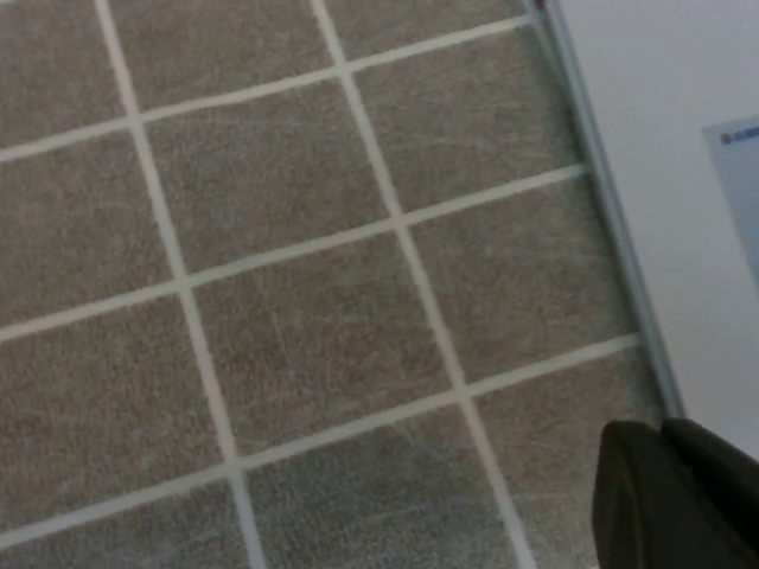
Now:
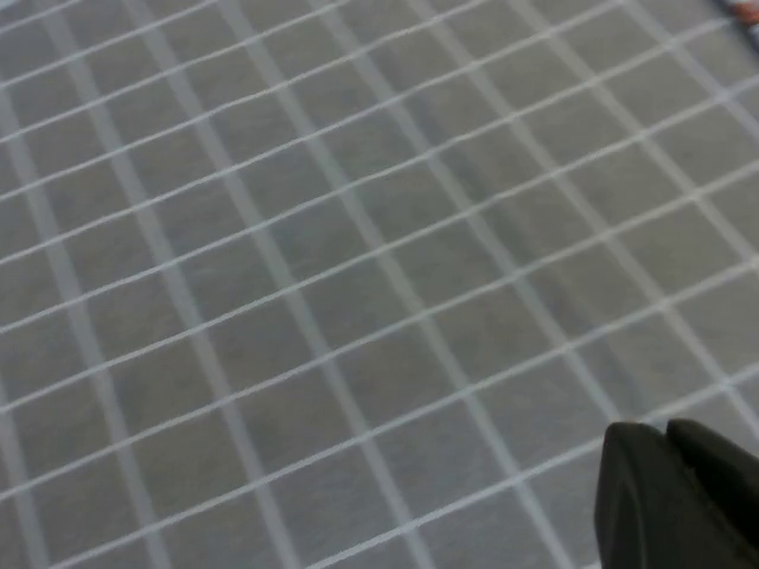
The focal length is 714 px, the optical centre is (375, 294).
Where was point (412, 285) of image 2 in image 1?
out of view
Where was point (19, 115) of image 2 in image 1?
out of view
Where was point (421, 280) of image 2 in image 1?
out of view
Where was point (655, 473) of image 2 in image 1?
on the gripper
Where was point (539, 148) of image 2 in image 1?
out of view
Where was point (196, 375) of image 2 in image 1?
out of view
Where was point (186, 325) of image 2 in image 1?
out of view
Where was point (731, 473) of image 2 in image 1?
on the gripper
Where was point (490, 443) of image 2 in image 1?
out of view
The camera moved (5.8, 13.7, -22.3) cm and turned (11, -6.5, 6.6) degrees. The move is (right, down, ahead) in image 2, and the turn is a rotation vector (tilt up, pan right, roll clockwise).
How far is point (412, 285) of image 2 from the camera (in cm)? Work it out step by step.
Same point in image 1: out of view, so can't triangulate
Estimated depth ~ 34.7 cm
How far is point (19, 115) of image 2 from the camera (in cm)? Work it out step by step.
Same point in image 1: out of view, so can't triangulate
Estimated depth ~ 41.6 cm
